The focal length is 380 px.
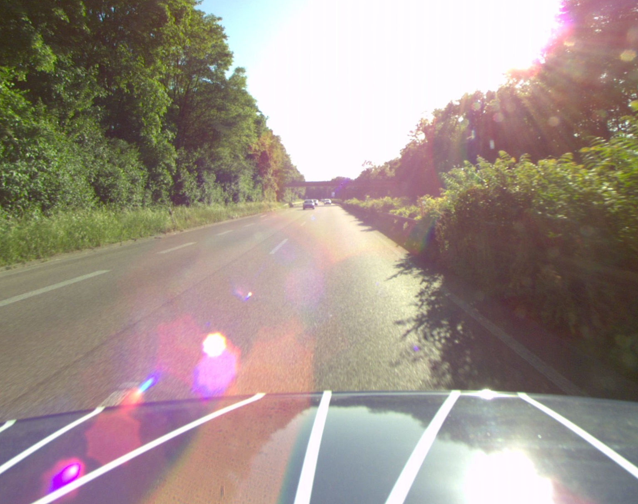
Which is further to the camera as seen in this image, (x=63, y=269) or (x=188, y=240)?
(x=188, y=240)

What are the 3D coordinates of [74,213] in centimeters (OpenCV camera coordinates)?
(-915, -149, 1438)

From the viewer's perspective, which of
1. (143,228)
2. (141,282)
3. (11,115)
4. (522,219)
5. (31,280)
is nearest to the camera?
(522,219)

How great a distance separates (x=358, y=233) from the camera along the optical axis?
17537mm

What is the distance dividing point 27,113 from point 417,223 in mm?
15512

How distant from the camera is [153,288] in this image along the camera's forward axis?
7.78 meters

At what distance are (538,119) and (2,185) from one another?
35260 millimetres

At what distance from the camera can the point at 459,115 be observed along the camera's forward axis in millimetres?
47243

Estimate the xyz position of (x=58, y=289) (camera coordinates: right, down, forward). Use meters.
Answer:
(-5.38, 0.72, 8.13)

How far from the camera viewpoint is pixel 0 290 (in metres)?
8.17

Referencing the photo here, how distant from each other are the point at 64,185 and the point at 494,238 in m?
15.8

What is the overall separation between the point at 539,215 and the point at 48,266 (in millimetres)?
12454

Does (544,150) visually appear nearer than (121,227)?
No

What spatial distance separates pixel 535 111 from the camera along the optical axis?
33228 mm

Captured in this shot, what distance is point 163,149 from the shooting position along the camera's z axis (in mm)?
26445

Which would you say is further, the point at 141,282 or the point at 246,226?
the point at 246,226

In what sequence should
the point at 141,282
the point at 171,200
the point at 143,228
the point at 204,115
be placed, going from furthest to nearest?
the point at 204,115 > the point at 171,200 > the point at 143,228 > the point at 141,282

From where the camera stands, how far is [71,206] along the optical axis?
16.7m

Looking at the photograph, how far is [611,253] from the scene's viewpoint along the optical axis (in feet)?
12.9

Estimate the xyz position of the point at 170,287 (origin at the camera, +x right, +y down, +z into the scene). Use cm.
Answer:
(-299, 66, 788)

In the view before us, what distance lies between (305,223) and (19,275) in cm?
1701

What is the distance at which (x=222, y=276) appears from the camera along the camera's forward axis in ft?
28.9

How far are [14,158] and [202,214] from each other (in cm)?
1419
